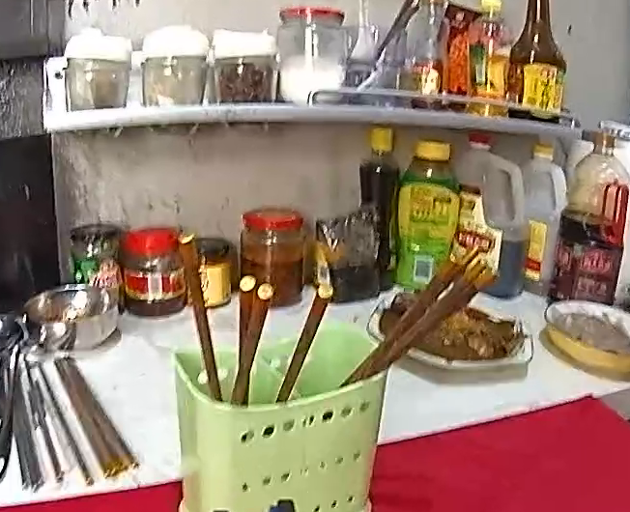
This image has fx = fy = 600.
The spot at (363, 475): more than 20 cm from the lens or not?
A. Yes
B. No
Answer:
A. Yes
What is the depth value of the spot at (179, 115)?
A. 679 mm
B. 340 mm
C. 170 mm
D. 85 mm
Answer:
A. 679 mm
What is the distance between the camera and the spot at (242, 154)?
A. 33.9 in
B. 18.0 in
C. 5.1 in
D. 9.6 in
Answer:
A. 33.9 in
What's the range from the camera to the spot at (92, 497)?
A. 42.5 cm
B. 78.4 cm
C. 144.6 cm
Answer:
A. 42.5 cm
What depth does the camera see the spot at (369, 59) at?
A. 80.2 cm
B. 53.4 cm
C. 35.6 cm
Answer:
A. 80.2 cm
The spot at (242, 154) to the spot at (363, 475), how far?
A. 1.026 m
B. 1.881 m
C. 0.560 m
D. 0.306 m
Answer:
C. 0.560 m
